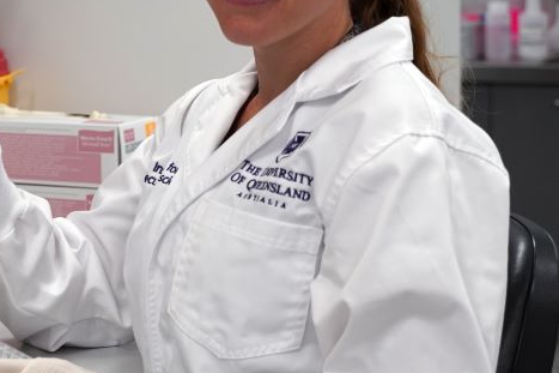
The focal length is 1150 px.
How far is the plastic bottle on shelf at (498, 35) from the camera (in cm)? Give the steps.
Endpoints: (497, 0), (498, 63)
True span ≈ 20.9 cm
Span in pixels = √((498 − 497)² + (63 − 0)²) = 63 px
Depth = focal length × true span ÷ span in pixels = 1150 × 20.9 ÷ 63 = 381.5 cm
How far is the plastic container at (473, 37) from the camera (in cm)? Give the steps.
Endpoints: (472, 12), (472, 62)
True span ≈ 16.6 cm
Span in pixels = 62 − 12 = 50 px
Depth = focal length × true span ÷ span in pixels = 1150 × 16.6 ÷ 50 = 381.8 cm
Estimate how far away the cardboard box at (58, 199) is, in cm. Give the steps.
Endpoints: (22, 187), (96, 191)
True span ≈ 12.3 cm
Span in pixels = √((96 − 22)² + (191 − 187)²) = 74 px
Depth = focal length × true span ÷ span in pixels = 1150 × 12.3 ÷ 74 = 191.1 cm
